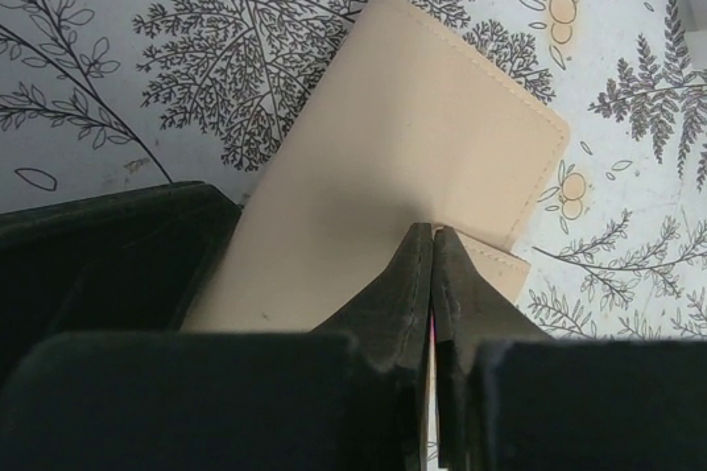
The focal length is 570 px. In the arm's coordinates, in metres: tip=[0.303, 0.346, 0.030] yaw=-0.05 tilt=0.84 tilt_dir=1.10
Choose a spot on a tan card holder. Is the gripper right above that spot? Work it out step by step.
Tan card holder: at (421, 143)
Where the gripper would land: (401, 221)
Gap right in the image: about 0.002 m
Gap up in the image: about 0.024 m
Image right, in the arm's axes = (cos(yaw), sin(yaw)) = (cos(-0.05), sin(-0.05)) = (0.999, -0.050)
Image up, in the arm's axes = (-sin(yaw), cos(yaw)) = (0.050, 0.999)
Move = gap right * image right + gap up * image up = 0.002 * (0.999, -0.050) + 0.024 * (0.050, 0.999) = (0.003, 0.024) m
Goal = tip + move = (0.303, 0.346) + (0.003, 0.024) = (0.306, 0.370) m
Length of the move = sqrt(0.003^2 + 0.024^2) = 0.024 m
Lined up (within 0.02 m)? 0.024 >= 0.02, so no
